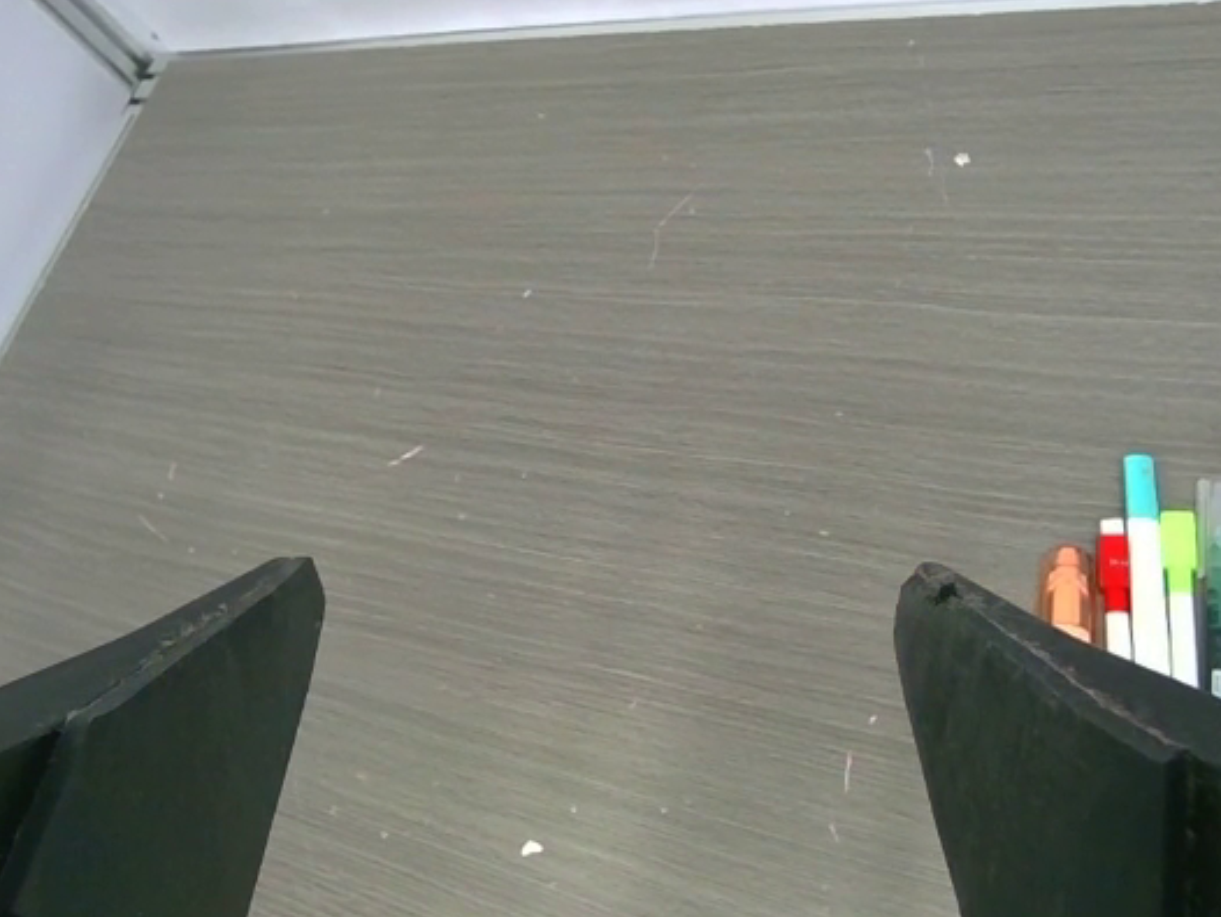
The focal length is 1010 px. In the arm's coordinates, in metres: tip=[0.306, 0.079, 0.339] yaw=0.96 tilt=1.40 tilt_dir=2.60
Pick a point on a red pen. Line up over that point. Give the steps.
Red pen: pixel (1113, 546)
Spot straight below the gripper: (882, 860)
Error right in the picture ≈ 0.113 m
Error up in the picture ≈ 0.117 m
Picture right, in the arm's axes = (cos(yaw), sin(yaw)) = (cos(0.96), sin(0.96)) = (0.574, 0.819)
Picture up, in the arm's axes = (-sin(yaw), cos(yaw)) = (-0.819, 0.574)
Move = error right × picture right + error up × picture up = 0.113 × (0.574, 0.819) + 0.117 × (-0.819, 0.574) = (-0.031, 0.160) m
Target = tip + move = (0.306, 0.079) + (-0.031, 0.160) = (0.275, 0.239) m
Distance to move = √((-0.031)² + 0.160²) = 0.163 m
Lined up already (within 0.02 m)? 0.163 ≥ 0.02, so no
